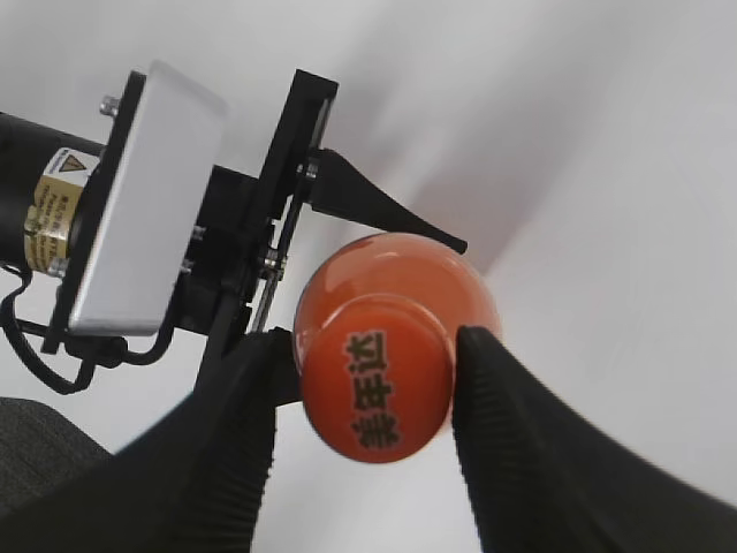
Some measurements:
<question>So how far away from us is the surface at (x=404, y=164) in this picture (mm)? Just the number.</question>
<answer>338</answer>
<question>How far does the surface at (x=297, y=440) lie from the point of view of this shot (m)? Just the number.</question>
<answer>0.352</answer>
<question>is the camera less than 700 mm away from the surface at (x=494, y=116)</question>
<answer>yes</answer>
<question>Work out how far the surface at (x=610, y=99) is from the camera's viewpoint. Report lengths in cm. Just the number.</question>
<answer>32.0</answer>
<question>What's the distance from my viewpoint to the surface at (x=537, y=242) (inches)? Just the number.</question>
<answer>12.9</answer>
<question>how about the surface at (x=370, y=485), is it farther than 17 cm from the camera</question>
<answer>yes</answer>
